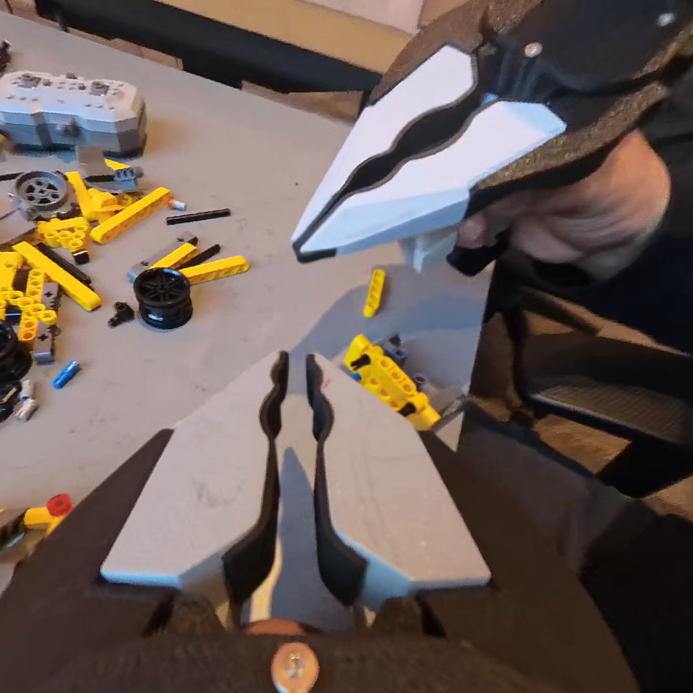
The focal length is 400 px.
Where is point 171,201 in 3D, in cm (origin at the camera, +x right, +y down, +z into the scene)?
(-12.9, -10.3, 28.8)

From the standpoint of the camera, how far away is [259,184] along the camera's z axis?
13.23 inches

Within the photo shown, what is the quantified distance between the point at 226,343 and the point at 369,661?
196mm

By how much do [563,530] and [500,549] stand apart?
0.882 feet

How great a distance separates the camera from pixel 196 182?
0.319 meters

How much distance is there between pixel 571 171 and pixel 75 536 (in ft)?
0.605

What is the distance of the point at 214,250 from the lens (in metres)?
0.268

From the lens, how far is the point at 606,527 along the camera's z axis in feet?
0.980

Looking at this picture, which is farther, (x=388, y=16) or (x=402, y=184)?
(x=388, y=16)

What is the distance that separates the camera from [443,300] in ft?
0.949

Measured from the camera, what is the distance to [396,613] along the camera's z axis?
0.055 meters

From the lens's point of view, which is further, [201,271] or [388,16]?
[388,16]

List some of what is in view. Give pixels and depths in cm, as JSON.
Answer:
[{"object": "grey table", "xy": [235, 166], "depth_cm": 34.7}, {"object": "short yellow beam", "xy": [374, 292], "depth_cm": 26.8}, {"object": "grey battery box", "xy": [67, 110], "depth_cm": 28.9}]

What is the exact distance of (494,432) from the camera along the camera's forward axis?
343mm

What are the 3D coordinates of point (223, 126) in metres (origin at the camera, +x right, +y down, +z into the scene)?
(-0.119, -0.203, 0.386)

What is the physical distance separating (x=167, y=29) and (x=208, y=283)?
378mm

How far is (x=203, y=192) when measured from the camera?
0.313m
